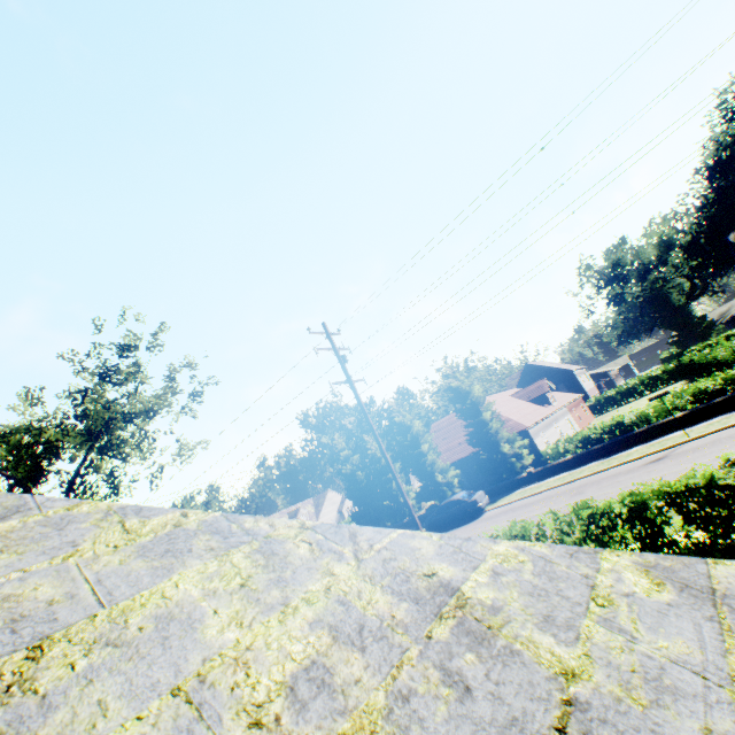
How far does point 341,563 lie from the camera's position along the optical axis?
4.37ft

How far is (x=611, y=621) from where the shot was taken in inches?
46.3

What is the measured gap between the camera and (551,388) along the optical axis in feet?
135

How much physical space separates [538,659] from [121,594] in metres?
1.22

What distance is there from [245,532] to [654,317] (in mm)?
94082

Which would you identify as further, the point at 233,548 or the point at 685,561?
the point at 685,561

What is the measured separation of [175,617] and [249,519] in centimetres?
52

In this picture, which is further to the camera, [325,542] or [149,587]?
[325,542]

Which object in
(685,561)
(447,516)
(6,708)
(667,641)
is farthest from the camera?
(447,516)

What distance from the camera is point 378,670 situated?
3.08ft

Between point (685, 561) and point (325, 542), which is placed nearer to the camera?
point (325, 542)

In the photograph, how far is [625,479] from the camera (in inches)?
658

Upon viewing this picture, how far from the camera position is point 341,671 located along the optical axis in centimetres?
93

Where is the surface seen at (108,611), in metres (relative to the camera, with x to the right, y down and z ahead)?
(-0.73, 0.69, 1.04)

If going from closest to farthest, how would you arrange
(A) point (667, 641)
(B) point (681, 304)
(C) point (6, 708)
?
(C) point (6, 708) < (A) point (667, 641) < (B) point (681, 304)

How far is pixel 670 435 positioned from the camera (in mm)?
20141

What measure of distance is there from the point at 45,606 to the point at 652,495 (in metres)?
10.7

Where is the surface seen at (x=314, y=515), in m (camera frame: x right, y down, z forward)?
(-9.81, 27.11, 67.50)

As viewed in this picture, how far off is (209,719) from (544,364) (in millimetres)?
65349

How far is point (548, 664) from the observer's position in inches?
39.4

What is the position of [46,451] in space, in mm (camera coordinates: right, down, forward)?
(-20799, 5469, 23812)

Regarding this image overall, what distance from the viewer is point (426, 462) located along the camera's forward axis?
31188mm

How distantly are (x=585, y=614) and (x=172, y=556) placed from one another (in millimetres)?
1398
